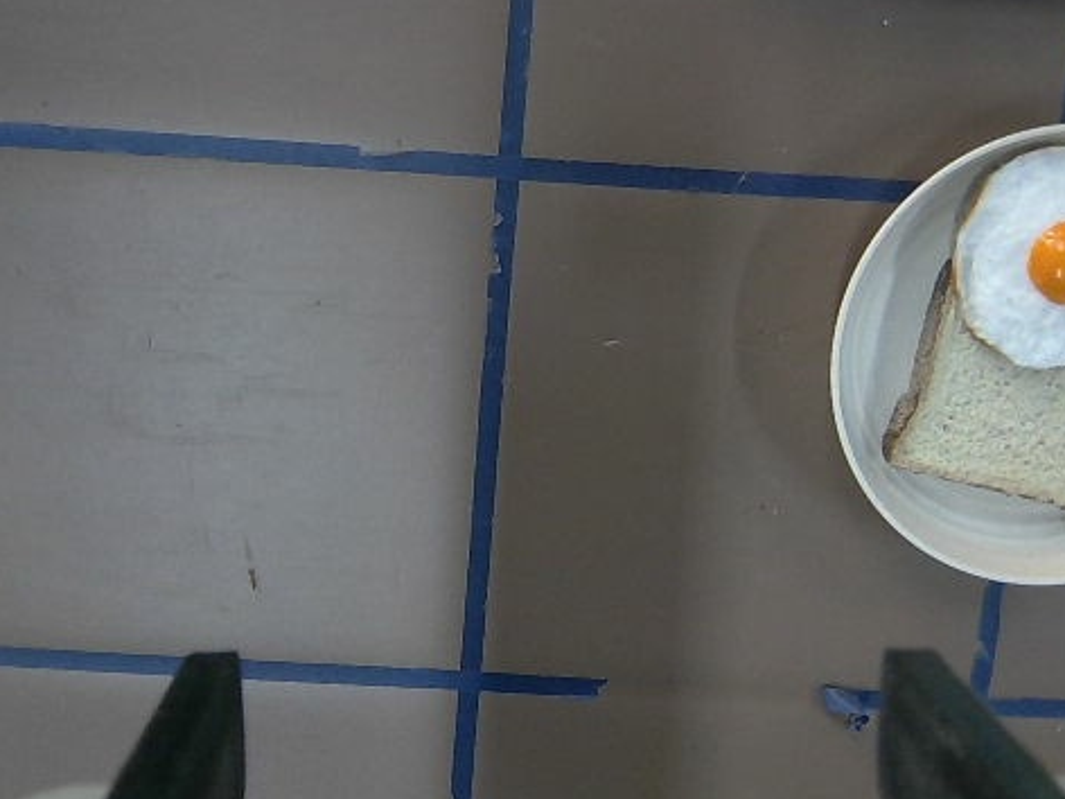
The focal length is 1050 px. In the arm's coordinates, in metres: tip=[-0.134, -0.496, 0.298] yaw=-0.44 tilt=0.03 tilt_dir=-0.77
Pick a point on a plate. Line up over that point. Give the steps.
Plate: pixel (998, 536)
Spot straight below the gripper: (488, 350)
Gap right in the image ~ 0.224 m
Gap up in the image ~ -0.088 m
Image right, in the arm's axes = (cos(yaw), sin(yaw)) = (cos(-0.44), sin(-0.44)) = (0.905, -0.426)
Image up, in the arm's axes = (-sin(yaw), cos(yaw)) = (0.426, 0.905)
Move = gap right * image right + gap up * image up = 0.224 * (0.905, -0.426) + (-0.088) * (0.426, 0.905) = (0.165, -0.175) m
New position = tip + move = (-0.134, -0.496) + (0.165, -0.175) = (0.031, -0.671) m
Distance to move = sqrt(0.165**2 + (-0.175)**2) = 0.241 m
Lined up already (within 0.02 m)? 0.241 >= 0.02, so no
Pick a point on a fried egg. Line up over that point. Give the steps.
Fried egg: pixel (1063, 240)
Spot straight below the gripper: (488, 350)
Gap right in the image ~ 0.234 m
Gap up in the image ~ 0.044 m
Image right, in the arm's axes = (cos(yaw), sin(yaw)) = (cos(-0.44), sin(-0.44)) = (0.905, -0.426)
Image up, in the arm's axes = (-sin(yaw), cos(yaw)) = (0.426, 0.905)
Move = gap right * image right + gap up * image up = 0.234 * (0.905, -0.426) + 0.044 * (0.426, 0.905) = (0.231, -0.060) m
New position = tip + move = (-0.134, -0.496) + (0.231, -0.060) = (0.097, -0.556) m
Distance to move = sqrt(0.231**2 + (-0.060)**2) = 0.239 m
Lined up already (within 0.02 m)? 0.239 >= 0.02, so no
